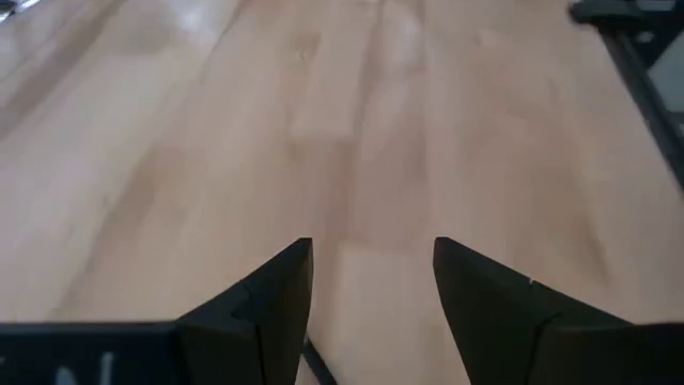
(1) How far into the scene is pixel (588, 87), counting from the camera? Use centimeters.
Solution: 26.1 cm
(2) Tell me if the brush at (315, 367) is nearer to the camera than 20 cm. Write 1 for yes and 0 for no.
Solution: 1
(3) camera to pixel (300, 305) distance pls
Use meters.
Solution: 0.088 m
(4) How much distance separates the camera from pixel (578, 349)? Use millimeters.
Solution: 50 mm
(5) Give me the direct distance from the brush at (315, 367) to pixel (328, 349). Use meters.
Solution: 0.010 m
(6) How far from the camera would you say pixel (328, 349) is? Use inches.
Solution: 6.3 in
